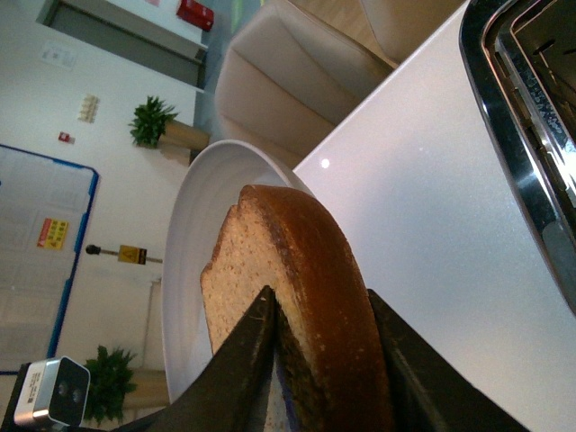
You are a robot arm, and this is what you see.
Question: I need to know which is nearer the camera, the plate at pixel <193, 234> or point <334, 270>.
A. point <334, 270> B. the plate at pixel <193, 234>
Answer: A. point <334, 270>

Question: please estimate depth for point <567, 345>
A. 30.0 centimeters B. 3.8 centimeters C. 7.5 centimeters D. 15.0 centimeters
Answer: A. 30.0 centimeters

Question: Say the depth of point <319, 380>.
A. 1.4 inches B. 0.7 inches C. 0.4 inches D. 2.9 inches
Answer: D. 2.9 inches

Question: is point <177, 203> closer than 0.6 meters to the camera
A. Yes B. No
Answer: A. Yes

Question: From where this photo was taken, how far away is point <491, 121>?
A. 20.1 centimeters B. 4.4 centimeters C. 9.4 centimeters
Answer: A. 20.1 centimeters

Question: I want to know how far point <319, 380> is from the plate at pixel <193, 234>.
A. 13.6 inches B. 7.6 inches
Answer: B. 7.6 inches

